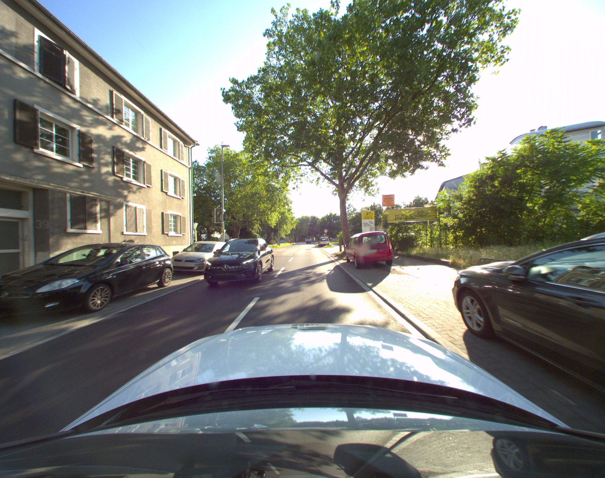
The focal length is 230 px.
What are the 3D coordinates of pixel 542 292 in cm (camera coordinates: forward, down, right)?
(216, 51, 225)

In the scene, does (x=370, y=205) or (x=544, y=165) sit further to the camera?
(x=370, y=205)

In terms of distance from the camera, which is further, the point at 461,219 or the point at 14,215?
the point at 461,219

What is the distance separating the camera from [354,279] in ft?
26.5

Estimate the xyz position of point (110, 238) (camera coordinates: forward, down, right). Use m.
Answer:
(10.96, 0.06, -9.52)

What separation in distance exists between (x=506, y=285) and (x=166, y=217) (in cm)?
1769

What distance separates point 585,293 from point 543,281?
44 cm

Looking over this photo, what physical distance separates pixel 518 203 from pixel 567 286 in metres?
15.3

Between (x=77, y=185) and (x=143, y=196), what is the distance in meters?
3.84

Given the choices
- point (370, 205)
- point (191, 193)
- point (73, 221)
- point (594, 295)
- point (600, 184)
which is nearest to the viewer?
point (594, 295)

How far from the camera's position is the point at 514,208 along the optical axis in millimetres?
13815

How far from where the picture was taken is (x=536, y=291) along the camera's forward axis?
222 cm

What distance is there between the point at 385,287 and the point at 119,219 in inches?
520

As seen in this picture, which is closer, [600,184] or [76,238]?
[76,238]

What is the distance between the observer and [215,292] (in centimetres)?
673

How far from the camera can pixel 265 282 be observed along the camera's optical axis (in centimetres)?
774

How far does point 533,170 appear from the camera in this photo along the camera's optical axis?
46.7ft

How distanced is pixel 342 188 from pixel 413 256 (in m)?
7.31

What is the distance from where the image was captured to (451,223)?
52.5 ft

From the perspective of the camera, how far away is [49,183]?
844cm

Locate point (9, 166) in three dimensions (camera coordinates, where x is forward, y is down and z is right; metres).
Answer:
(7.40, -2.29, -9.71)

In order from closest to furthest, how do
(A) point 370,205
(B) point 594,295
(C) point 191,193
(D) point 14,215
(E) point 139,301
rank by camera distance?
(B) point 594,295 < (E) point 139,301 < (D) point 14,215 < (C) point 191,193 < (A) point 370,205

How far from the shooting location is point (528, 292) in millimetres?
2281
